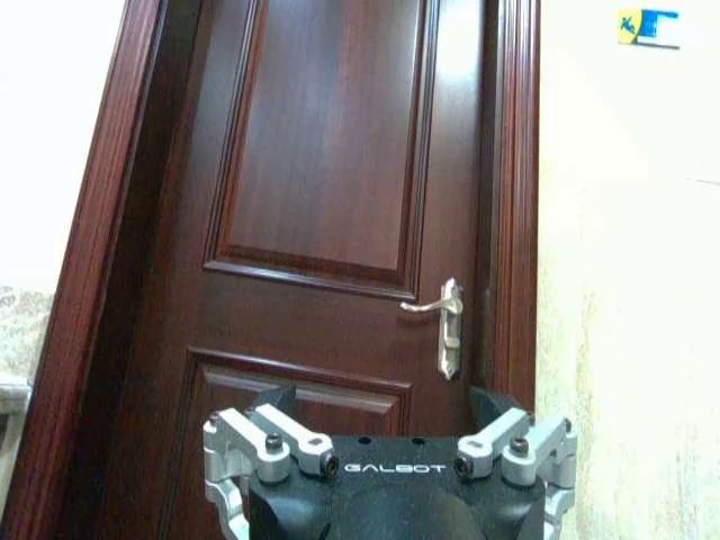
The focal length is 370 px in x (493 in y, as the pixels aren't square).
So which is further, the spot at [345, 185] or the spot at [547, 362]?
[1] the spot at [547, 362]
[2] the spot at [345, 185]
2
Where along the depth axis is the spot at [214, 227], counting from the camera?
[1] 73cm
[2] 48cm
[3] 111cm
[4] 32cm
1
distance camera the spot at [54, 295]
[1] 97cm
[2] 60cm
2
